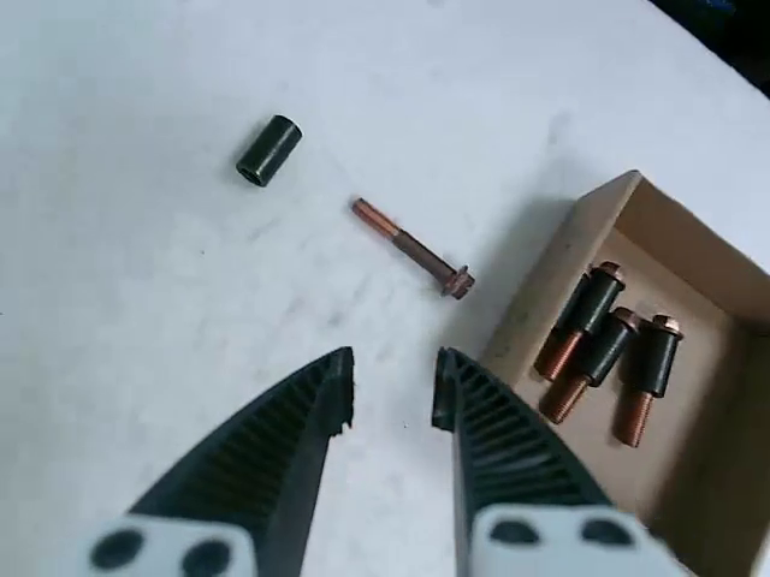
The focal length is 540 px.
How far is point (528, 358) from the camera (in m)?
0.241
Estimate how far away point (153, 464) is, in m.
0.249
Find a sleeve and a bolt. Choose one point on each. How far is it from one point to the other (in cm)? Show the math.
Sleeve: pixel (267, 149), depth ~ 26.9 cm
Bolt: pixel (409, 249), depth ~ 28.4 cm
Difference in the image plane ~ 8.5 cm
Depth difference = 28.4 - 26.9 = 1.5 cm
Distance = sqrt(difference in the image plane**2 + depth difference**2) = sqrt(8.5**2 + 1.5**2) = 8.6 cm
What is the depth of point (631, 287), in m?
0.318
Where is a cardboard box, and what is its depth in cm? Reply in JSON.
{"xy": [566, 271], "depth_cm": 26.5}
